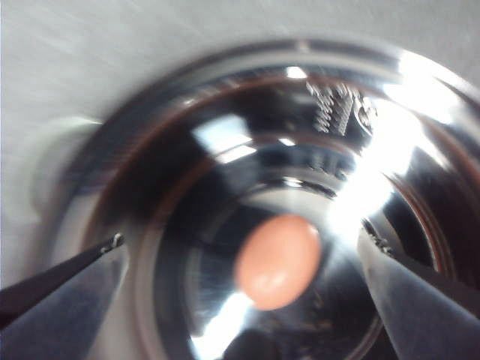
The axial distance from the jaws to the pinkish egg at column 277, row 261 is 4.2 cm.
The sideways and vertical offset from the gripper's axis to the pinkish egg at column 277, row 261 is 1.8 cm to the right and 3.7 cm down.
